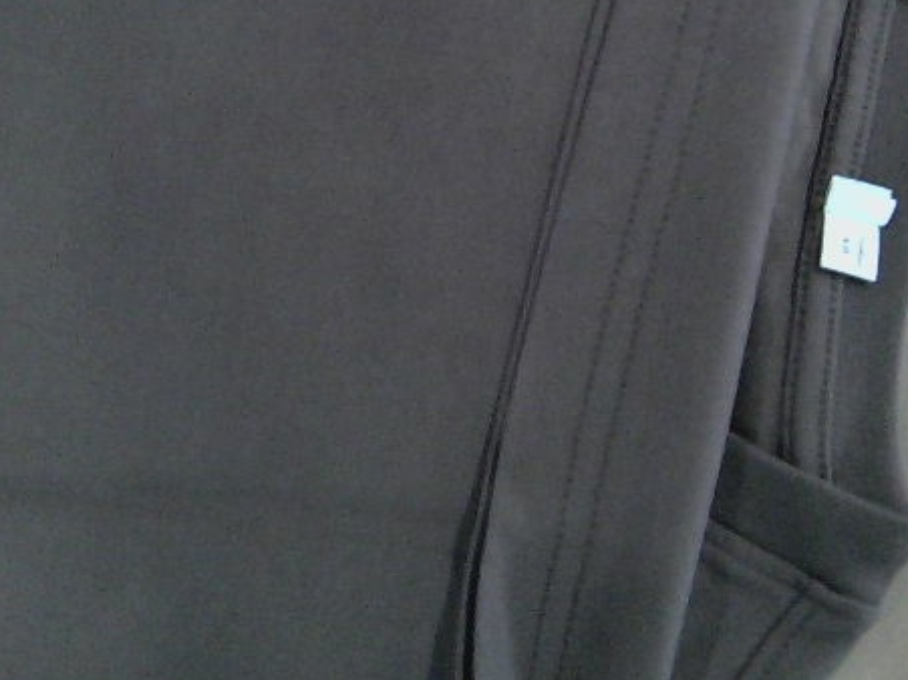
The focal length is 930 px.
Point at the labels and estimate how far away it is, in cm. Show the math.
Position in the image: (858, 230)
Opposite edges: (841, 273), (866, 182)
Size in pixels = √((866 − 841)² + (273 − 182)²) = 94 px
Actual size ≈ 1.9 cm
Depth = focal length × actual size ÷ size in pixels = 930 × 1.9 ÷ 94 = 18.8 cm
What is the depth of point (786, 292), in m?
0.183
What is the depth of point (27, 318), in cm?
17.8
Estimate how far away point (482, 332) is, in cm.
18.1
